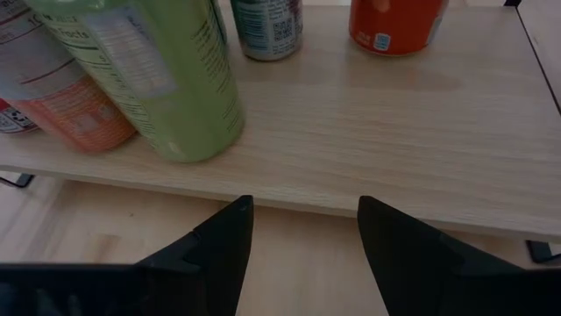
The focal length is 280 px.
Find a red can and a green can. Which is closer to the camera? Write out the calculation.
Red can: at (392, 25), depth ≈ 19.1 cm
Green can: at (146, 44), depth ≈ 11.2 cm
Depths: 11.2 < 19.1
Answer: green can
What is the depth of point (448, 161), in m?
0.167
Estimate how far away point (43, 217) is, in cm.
21.9
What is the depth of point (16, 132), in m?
0.203
